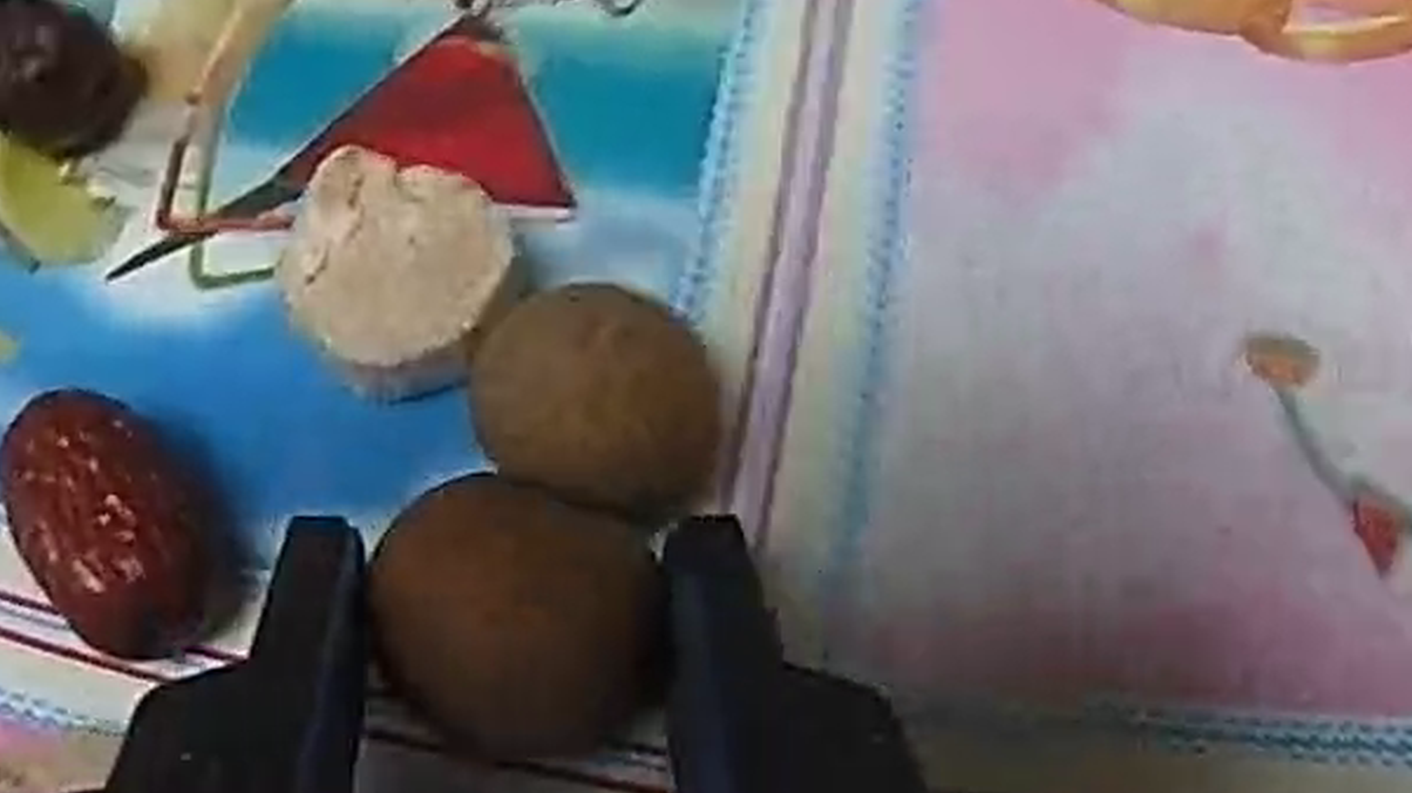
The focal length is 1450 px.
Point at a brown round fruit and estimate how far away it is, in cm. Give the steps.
Pixel: (589, 388)
Opposite edges: (477, 354), (720, 435)
Apparent span = √((720 - 477)² + (435 - 354)²) = 256 px
Physical span ≈ 2.3 cm
Depth = focal length × physical span / apparent span = 1450 × 2.3 / 256 = 13.0 cm
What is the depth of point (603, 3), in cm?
17.9
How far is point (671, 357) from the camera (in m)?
0.130
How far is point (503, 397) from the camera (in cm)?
13.0
